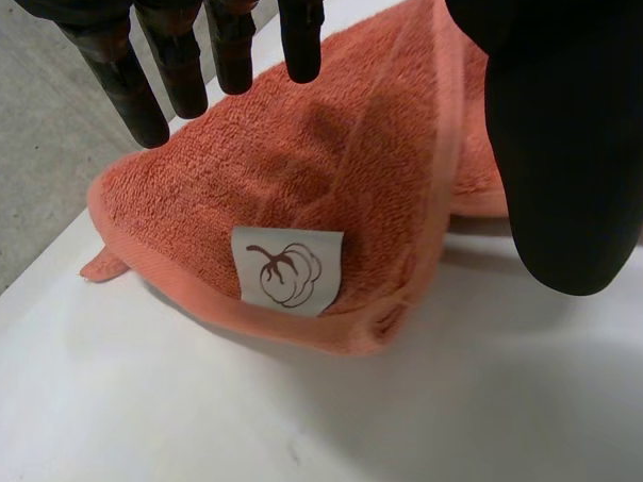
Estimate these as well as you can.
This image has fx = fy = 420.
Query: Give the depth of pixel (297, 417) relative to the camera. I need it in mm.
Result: It's about 153mm away.
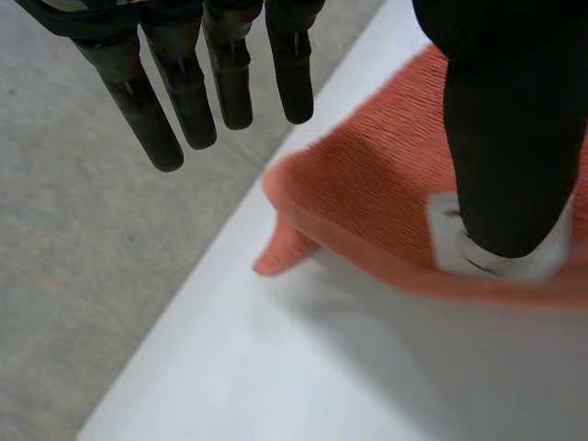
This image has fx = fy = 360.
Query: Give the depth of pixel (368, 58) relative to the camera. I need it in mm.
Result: It's about 496mm away.
